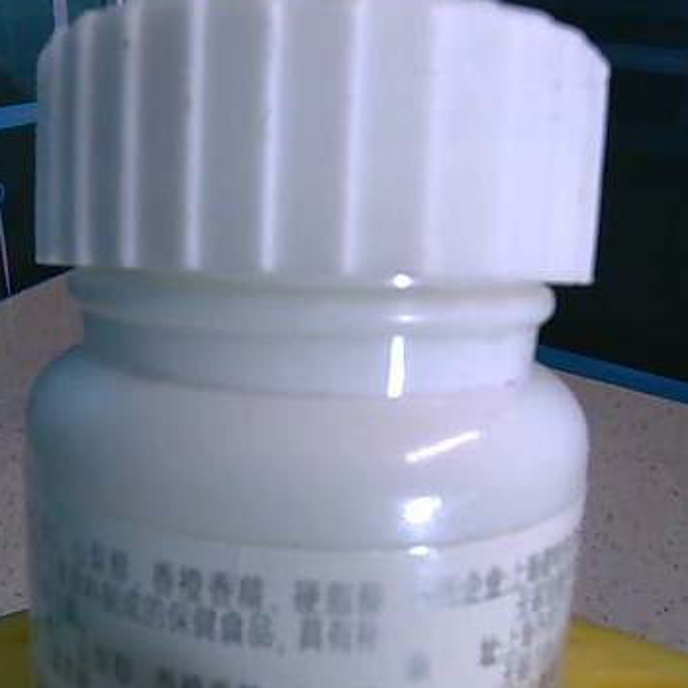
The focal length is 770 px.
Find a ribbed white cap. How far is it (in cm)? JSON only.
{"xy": [261, 130], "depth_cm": 4.2}
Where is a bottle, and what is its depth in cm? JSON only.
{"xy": [318, 195], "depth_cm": 4.3}
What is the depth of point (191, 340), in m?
0.047
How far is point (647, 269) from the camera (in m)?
0.604
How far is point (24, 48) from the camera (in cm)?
65.1
